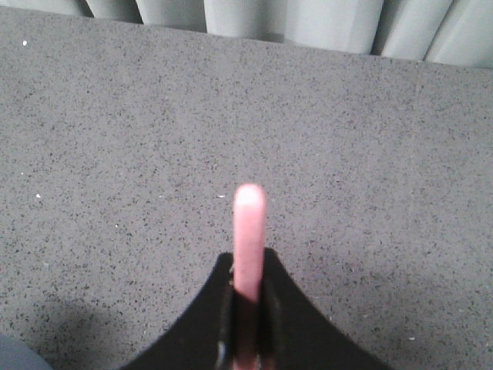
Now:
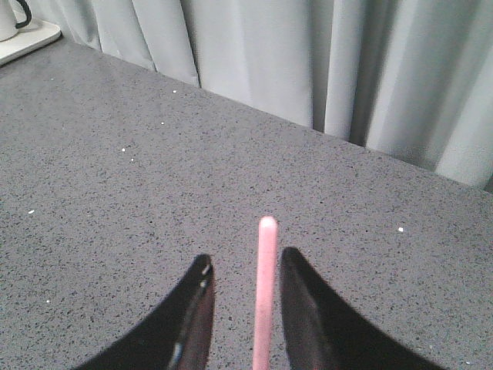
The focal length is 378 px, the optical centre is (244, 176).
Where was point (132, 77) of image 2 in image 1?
out of view
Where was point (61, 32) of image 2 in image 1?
out of view
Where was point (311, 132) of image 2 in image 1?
[77, 21]
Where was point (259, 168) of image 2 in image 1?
[19, 73]
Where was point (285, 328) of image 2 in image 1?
on the gripper
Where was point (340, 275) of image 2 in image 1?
[105, 157]
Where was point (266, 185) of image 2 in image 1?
[28, 89]
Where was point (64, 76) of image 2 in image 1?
out of view
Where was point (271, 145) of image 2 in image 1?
[32, 45]
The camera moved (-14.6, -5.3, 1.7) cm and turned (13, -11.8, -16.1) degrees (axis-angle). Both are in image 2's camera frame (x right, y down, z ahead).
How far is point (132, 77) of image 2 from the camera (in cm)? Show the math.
In image 1: out of view, so can't triangulate
Depth by eye ≈ 62.5 cm
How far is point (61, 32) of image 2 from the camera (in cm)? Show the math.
In image 1: out of view, so can't triangulate
Depth by eye ≈ 73.5 cm
